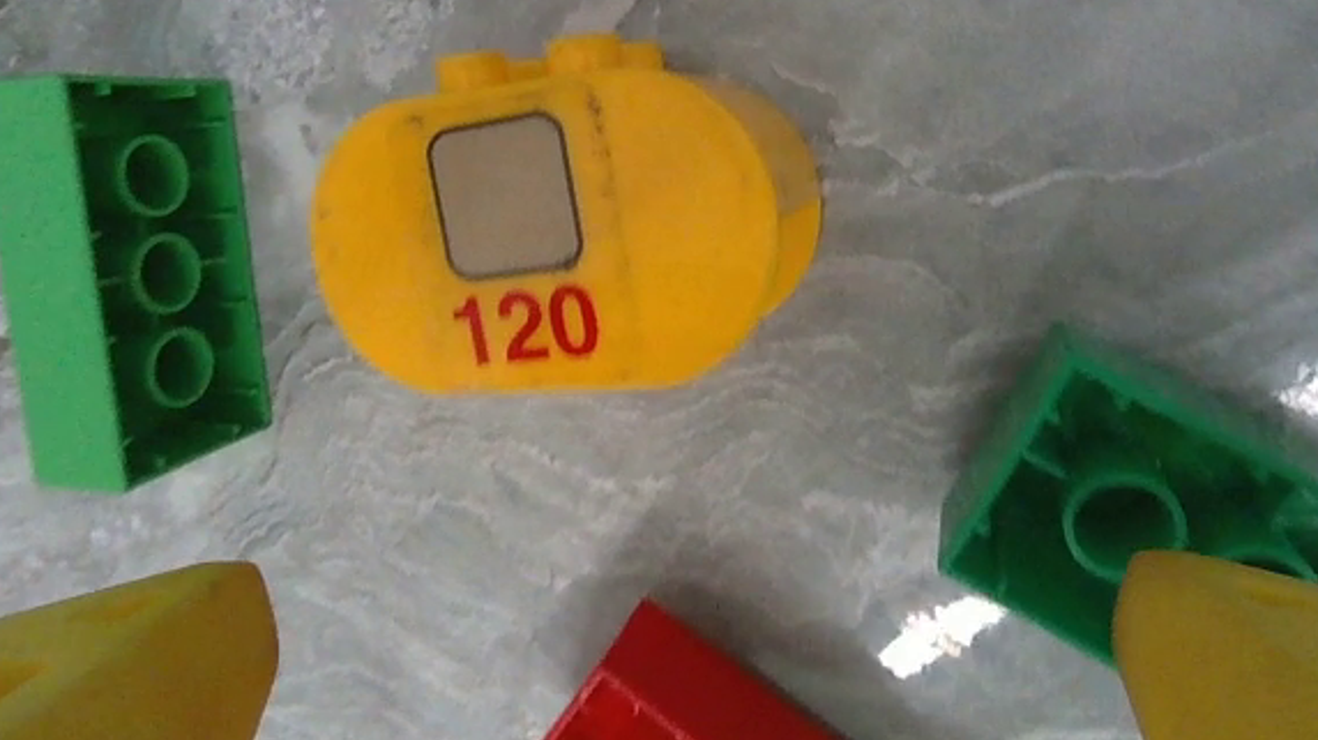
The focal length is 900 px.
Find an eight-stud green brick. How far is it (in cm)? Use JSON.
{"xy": [114, 185], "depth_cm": 14.0}
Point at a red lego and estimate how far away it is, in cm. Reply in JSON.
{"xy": [671, 731], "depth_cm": 13.1}
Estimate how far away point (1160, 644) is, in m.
0.087
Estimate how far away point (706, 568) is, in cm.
14.5
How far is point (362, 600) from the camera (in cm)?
16.6
